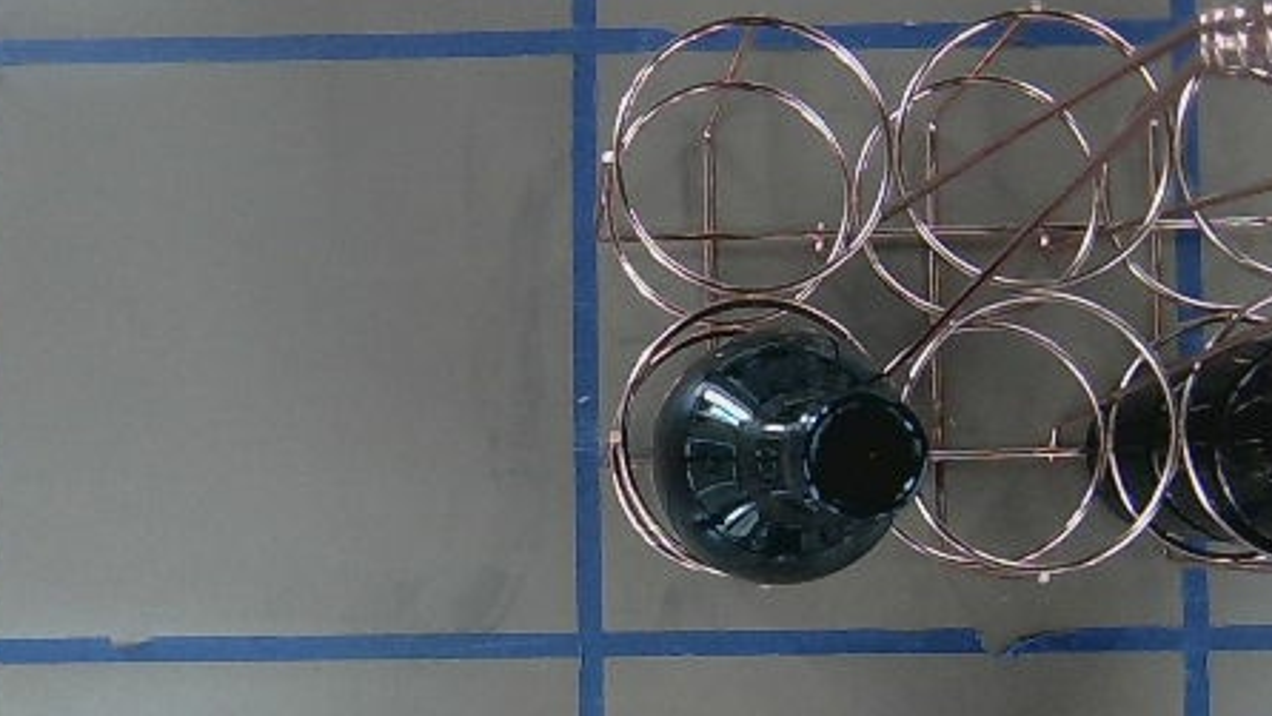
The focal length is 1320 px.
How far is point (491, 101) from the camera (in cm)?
52.3
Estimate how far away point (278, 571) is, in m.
0.524
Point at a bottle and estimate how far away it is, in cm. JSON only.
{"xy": [788, 452], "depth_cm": 28.0}
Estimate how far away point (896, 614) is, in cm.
52.0
